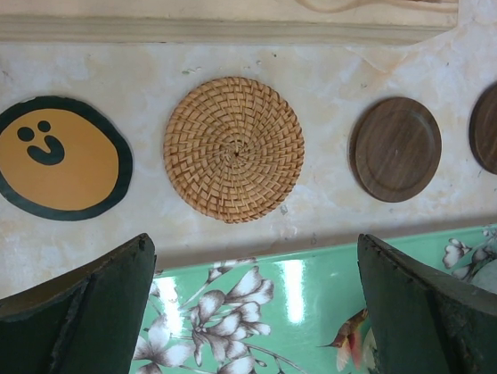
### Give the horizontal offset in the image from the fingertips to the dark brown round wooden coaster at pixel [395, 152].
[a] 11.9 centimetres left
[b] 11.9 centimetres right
[b]

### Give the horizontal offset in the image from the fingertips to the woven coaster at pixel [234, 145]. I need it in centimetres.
1.7 centimetres left.

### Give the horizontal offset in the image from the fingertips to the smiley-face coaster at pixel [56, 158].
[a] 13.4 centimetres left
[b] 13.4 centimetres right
[a]

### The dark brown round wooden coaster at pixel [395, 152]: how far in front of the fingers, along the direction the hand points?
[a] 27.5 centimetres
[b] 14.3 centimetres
[b]

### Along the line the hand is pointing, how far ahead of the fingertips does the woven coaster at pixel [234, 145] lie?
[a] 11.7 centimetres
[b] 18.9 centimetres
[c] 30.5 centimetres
[a]

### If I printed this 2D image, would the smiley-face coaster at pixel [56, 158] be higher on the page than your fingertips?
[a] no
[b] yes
[b]

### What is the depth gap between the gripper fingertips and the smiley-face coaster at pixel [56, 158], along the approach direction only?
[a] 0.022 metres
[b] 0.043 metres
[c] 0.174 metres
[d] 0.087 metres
[d]

